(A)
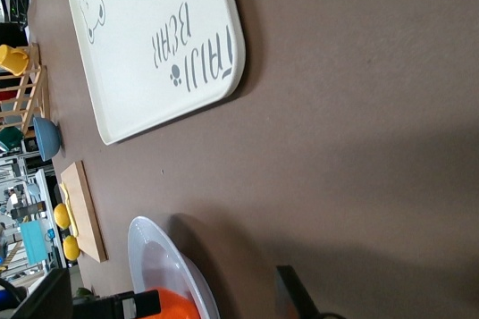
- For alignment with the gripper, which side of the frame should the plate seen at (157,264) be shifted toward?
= right
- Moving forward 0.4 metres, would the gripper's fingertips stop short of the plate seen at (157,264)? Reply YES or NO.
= NO
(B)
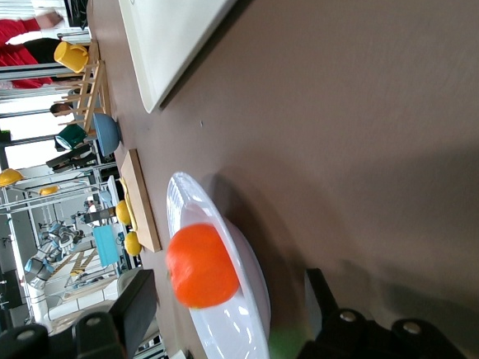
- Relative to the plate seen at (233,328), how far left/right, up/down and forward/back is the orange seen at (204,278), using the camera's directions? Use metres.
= 0.021 left, 0.065 up, 0.047 back
